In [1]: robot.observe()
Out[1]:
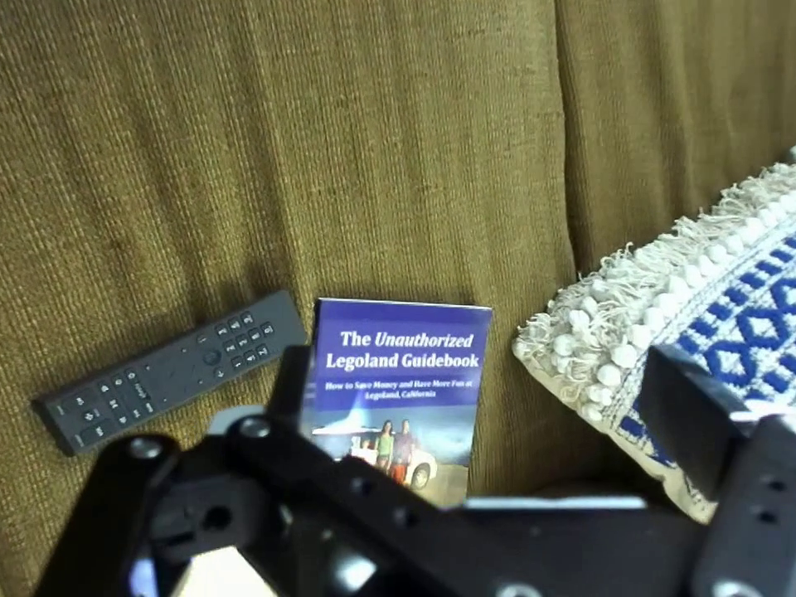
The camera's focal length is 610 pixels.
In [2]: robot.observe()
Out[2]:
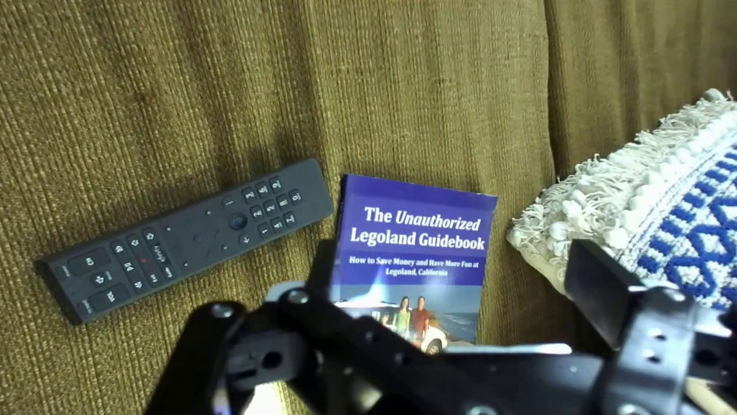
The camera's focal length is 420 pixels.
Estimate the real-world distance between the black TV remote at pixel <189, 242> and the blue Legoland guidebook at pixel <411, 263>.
about 18.0 cm
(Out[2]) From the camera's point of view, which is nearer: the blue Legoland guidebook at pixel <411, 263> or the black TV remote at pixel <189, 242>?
the black TV remote
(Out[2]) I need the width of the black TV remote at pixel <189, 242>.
about 4.3 cm
